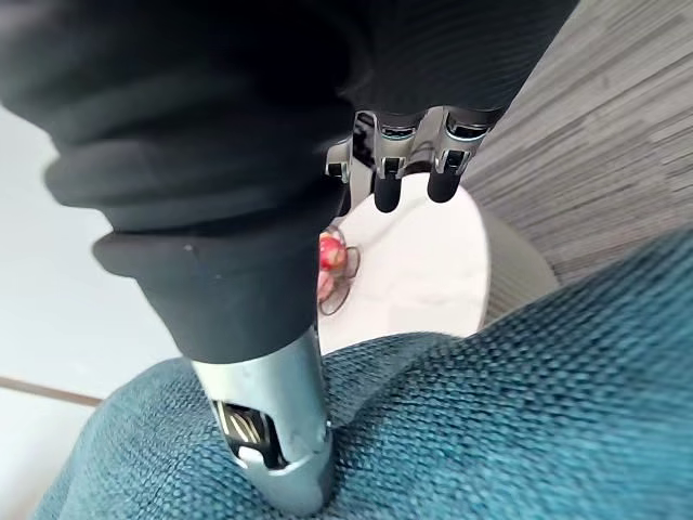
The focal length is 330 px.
**distance camera the cushion at (541, 401)
Answer in millimeters. Answer in a sentence.**
Along the camera's viewing axis, the cushion at (541, 401) is 59 mm out.

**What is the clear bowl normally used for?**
Holding food

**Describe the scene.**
Black and silver robot fingers reach down over teal woven fabric, with one fingertip touching it. Beyond the fabric is a pale rounded tabletop with something red in a clear dish. A streaky grey surface is at the upper right, and a white surface is on the left.

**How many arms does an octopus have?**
An octopus has eight arms.

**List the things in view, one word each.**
Gripper, fabric, table, bowl, floor

